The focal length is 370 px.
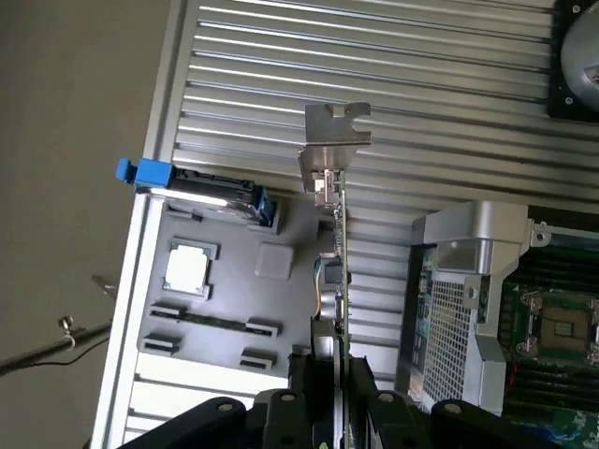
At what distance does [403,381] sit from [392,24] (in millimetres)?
436

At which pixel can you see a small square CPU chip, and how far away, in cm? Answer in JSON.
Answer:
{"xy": [187, 269], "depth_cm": 41.8}

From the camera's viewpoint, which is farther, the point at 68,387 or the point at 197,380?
the point at 68,387

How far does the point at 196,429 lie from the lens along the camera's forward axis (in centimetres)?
9.2

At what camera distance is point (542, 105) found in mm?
461

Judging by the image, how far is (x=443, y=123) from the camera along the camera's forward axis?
0.457 metres

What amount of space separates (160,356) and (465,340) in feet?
1.090

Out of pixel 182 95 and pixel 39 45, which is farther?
pixel 39 45

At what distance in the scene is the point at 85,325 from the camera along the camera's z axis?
4.145ft

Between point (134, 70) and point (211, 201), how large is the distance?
1316 mm

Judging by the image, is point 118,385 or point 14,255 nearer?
point 118,385

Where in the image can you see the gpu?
[339, 267]

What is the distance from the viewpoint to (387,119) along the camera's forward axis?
1.500 ft

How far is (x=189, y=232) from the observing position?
43.7 cm

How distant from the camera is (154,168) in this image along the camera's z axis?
0.286m

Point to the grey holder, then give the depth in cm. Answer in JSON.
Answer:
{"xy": [271, 310], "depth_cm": 43.0}

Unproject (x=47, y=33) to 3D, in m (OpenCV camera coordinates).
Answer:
(-0.953, -0.742, 1.381)

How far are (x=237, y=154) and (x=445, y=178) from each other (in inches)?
10.18

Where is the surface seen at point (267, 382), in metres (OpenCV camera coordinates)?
(-0.037, 0.179, 0.427)

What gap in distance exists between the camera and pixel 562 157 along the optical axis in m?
0.455
